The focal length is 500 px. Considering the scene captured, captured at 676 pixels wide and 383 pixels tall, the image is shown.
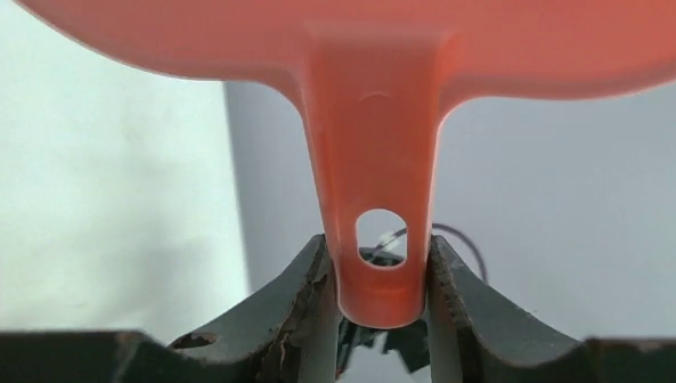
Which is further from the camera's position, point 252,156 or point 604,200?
point 252,156

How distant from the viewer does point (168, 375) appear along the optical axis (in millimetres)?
40

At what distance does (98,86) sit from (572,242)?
2.463 ft

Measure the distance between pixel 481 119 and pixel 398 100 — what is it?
76.3 cm

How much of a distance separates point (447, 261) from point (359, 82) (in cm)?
4.7

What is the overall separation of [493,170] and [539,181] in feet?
0.267

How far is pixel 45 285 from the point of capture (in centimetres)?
54.0

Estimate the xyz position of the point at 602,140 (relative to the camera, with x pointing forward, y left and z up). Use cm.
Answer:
(78.2, -44.6, 8.5)

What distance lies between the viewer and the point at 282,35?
90mm

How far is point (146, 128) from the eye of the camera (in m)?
0.775

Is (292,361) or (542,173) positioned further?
(542,173)

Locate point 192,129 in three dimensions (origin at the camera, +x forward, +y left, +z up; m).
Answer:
(0.933, 0.263, 0.113)

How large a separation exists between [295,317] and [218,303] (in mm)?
911

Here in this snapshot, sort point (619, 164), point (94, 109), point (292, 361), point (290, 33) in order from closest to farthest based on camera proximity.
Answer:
point (292, 361) → point (290, 33) → point (94, 109) → point (619, 164)

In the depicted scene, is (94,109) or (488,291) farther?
(94,109)

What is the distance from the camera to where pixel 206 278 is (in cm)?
91.3

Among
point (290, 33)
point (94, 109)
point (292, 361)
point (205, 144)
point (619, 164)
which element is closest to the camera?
point (292, 361)

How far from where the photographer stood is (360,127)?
0.092 metres

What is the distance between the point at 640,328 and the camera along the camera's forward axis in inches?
30.74

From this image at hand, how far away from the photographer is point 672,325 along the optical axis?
773 mm

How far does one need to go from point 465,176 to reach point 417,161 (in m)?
0.751

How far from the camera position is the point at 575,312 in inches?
31.40

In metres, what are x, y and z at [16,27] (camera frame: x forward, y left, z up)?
(0.540, 0.329, 0.169)
